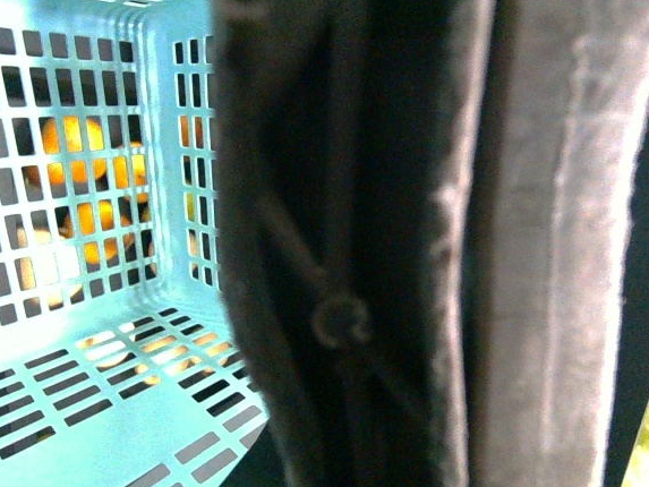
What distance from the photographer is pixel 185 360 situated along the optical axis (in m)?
0.296

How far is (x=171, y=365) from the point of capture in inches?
11.49

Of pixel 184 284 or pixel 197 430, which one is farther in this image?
pixel 184 284

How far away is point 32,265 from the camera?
291mm

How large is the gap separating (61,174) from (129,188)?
43 millimetres

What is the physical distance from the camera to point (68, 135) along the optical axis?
0.285m

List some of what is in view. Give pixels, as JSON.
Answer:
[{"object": "brown handle", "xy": [340, 263]}]

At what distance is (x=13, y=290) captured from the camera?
271 millimetres

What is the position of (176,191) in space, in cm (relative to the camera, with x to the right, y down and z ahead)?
(-10.8, -3.7, 33.1)

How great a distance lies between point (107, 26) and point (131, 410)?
0.237 meters

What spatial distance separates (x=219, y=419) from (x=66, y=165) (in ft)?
0.609

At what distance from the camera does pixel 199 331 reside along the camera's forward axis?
0.326 meters

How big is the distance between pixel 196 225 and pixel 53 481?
0.586 ft

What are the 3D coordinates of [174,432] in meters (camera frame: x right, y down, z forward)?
(-0.081, 0.102, 0.242)

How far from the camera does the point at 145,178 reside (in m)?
0.327

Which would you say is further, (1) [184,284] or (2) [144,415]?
(1) [184,284]

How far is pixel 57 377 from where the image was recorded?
279 millimetres
